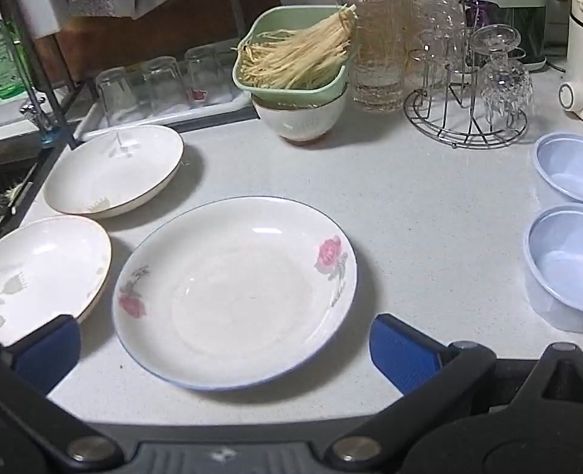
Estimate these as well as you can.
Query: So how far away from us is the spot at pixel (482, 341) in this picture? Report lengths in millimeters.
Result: Roughly 325 millimeters from the viewpoint.
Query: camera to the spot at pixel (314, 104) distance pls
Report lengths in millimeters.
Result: Depth: 475 millimeters.
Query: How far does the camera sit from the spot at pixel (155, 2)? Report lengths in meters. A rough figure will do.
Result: 0.50 meters from the camera.
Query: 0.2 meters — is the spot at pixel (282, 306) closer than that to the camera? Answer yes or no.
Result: No
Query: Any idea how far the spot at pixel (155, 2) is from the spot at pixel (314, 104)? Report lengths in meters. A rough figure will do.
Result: Approximately 0.25 meters.
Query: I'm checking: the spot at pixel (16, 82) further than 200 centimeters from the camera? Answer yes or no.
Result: No
